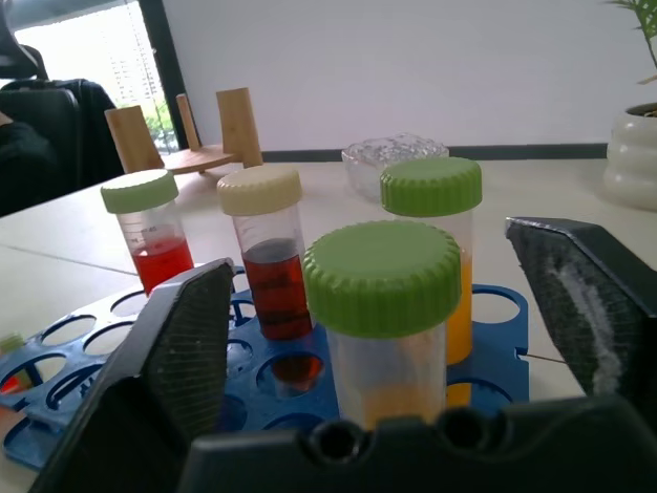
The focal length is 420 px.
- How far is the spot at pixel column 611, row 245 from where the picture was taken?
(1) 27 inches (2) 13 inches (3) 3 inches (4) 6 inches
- 3
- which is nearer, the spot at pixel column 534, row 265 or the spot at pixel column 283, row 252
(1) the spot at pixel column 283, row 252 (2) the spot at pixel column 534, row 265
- 2
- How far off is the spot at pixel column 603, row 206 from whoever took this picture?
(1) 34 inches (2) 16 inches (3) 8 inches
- 2
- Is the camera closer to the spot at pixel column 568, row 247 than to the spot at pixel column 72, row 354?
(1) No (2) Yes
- 2
